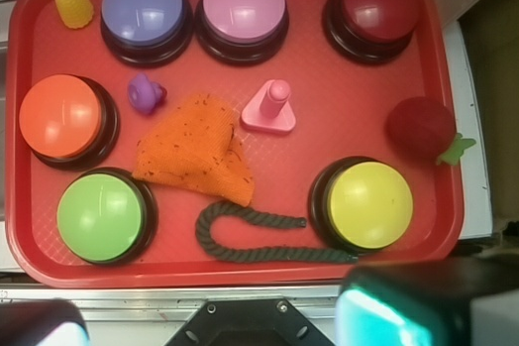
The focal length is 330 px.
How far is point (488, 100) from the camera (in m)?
0.307
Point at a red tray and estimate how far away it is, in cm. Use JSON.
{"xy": [306, 163], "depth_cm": 30.0}
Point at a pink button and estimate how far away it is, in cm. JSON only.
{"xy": [244, 10], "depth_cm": 27.5}
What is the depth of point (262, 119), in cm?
28.6
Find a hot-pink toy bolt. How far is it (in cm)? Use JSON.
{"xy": [270, 108], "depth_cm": 26.8}
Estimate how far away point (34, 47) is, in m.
0.310
